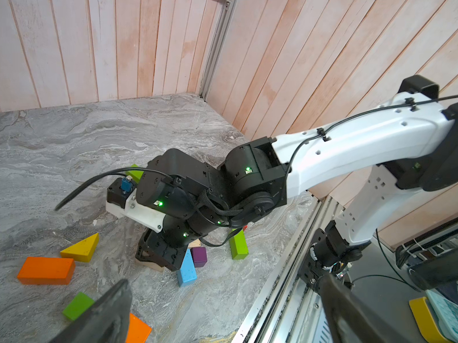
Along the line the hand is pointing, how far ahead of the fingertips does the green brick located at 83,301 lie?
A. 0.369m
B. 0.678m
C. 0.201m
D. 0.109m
D.
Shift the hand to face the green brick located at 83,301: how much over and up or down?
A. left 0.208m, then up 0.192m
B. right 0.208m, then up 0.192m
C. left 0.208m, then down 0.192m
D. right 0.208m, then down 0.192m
C.
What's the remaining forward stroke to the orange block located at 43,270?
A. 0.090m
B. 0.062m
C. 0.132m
C.
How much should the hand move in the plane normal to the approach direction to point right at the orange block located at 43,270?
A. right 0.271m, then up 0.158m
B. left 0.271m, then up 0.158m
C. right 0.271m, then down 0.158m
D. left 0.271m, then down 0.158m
D.
